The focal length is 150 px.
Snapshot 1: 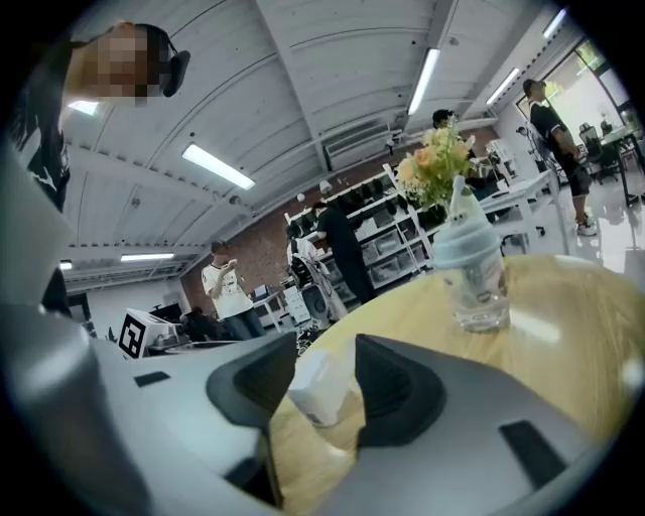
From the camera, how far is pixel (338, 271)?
2.57 m
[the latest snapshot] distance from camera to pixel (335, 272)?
2.58 m
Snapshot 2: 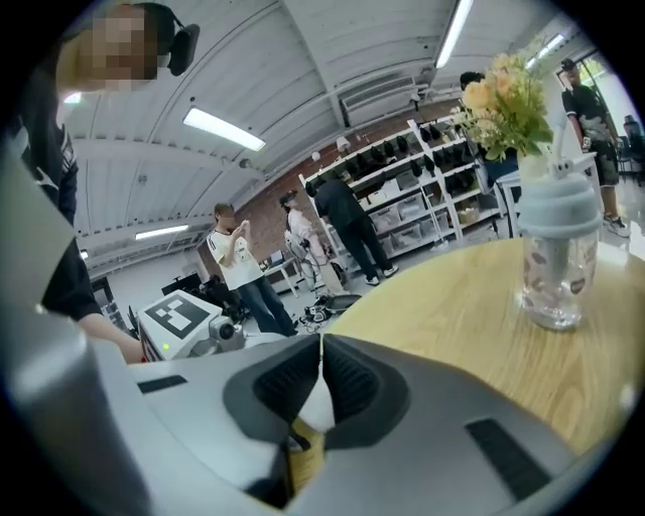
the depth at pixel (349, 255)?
2.59 m
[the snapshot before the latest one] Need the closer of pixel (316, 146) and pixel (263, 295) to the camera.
Pixel (316, 146)
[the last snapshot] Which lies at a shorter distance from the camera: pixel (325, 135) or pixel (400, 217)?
Pixel (400, 217)
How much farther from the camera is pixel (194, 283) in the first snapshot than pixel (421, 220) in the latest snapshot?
1.72 m
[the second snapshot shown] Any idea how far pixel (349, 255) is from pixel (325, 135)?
2.49 m
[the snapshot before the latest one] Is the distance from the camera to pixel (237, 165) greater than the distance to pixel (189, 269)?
No
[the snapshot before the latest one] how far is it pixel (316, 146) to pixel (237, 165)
1.35 m
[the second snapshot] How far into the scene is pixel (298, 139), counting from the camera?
2.55 m
